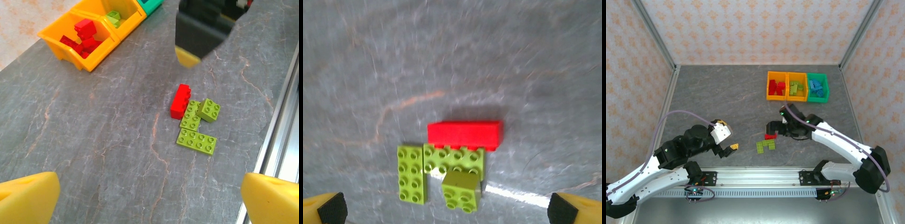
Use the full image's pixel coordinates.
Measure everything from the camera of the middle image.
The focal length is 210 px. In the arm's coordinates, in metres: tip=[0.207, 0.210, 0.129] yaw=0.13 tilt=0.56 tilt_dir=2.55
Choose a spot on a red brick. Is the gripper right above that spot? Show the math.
Red brick: at (465, 135)
Spot straight below the gripper: (497, 151)
Gap right in the picture ≈ -0.022 m
Gap up in the picture ≈ 0.018 m
Picture right, in the arm's axes = (cos(yaw), sin(yaw)) = (cos(0.13), sin(0.13)) = (0.992, 0.130)
Picture up, in the arm's axes = (-sin(yaw), cos(yaw)) = (-0.130, 0.992)
Move = gap right × picture right + gap up × picture up = -0.022 × (0.992, 0.130) + 0.018 × (-0.130, 0.992) = (-0.024, 0.015) m
New position = tip + move = (0.207, 0.210) + (-0.024, 0.015) = (0.183, 0.225) m
Distance to move = √((-0.024)² + 0.015²) = 0.028 m
Lined up (within 0.02 m)? 0.028 ≥ 0.02, so no
